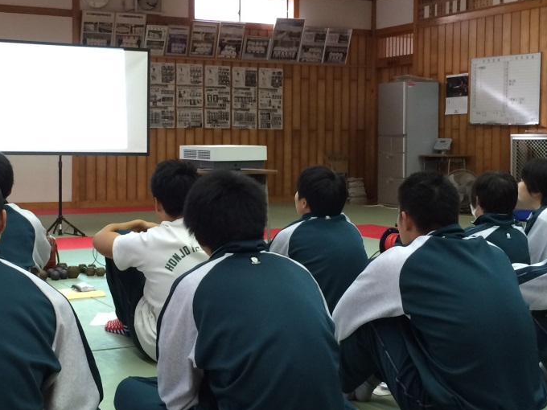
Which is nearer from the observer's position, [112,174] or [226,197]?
[226,197]

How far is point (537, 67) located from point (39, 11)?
594cm

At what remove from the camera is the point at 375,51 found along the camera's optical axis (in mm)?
12316

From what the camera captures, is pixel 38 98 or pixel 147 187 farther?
pixel 147 187

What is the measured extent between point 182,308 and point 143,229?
1482 mm

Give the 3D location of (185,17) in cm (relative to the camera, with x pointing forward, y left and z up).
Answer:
(1068, 116, 248)

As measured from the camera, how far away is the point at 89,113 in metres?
7.20

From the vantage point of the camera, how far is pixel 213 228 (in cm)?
215

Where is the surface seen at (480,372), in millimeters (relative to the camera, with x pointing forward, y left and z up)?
(2404, -576, -469)

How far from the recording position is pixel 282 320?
2.03 meters

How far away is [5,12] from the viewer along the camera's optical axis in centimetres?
941

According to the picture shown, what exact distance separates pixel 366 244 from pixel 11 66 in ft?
11.5

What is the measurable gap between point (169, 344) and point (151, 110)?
8696mm

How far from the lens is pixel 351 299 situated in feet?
8.49

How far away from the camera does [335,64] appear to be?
39.3ft

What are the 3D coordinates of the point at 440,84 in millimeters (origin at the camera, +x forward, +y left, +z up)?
(11203, -2215, 1626)

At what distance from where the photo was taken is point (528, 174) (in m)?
4.09

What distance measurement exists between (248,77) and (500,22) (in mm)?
3294

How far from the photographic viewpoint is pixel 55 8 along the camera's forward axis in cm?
976

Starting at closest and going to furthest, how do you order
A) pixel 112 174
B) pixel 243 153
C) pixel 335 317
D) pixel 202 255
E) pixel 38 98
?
pixel 335 317
pixel 202 255
pixel 38 98
pixel 243 153
pixel 112 174

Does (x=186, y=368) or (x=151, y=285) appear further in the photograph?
(x=151, y=285)

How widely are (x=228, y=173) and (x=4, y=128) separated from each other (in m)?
5.07

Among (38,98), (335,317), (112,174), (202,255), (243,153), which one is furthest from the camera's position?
(112,174)
